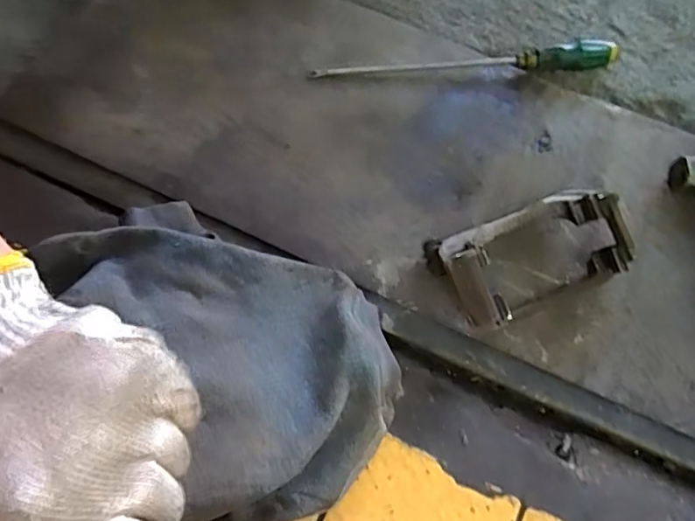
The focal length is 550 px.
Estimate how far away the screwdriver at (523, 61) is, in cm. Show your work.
Opposite edges: (311, 71), (617, 57)
Physical span parallel to the image plane ≈ 37.9 cm
Apparent span = √((617 - 311)² + (71 - 57)²) = 306 px
Distance = focal length · physical span / apparent span = 550 · 37.9 / 306 = 68.1 cm
